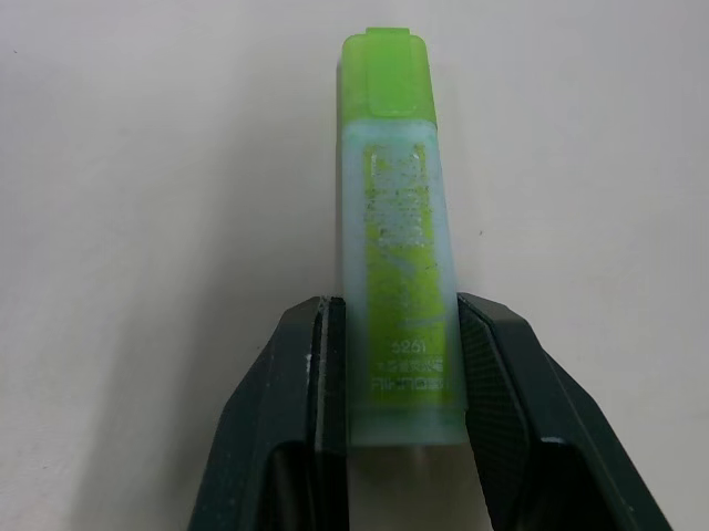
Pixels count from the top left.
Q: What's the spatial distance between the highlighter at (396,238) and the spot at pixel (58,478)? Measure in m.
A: 0.083 m.
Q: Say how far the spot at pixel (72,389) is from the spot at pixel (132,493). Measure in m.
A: 0.026 m.
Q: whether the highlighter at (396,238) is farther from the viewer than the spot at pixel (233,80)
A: No.
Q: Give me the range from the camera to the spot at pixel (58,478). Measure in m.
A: 0.086 m.
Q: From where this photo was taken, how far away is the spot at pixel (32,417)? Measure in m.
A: 0.090 m.
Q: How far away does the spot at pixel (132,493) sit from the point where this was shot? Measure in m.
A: 0.086 m.
